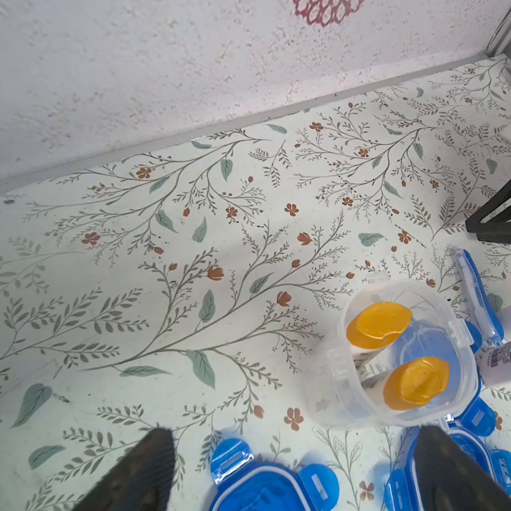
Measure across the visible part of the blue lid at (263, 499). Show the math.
Actual size ~ 9.0 cm
Edges: (216, 495), (334, 505)
Size in pixels = sqrt((334 - 216)**2 + (505 - 495)**2) = 118 px
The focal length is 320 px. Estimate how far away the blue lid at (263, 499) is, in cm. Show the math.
Depth = focal length * actual size / size in pixels = 320 * 9.0 / 118 = 24.4 cm
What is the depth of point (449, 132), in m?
0.509
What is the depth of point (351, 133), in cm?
46.0
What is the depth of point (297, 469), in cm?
26.5
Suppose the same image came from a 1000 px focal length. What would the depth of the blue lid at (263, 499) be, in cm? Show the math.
Depth = focal length * actual size / size in pixels = 1000 * 9.0 / 118 = 76.3 cm
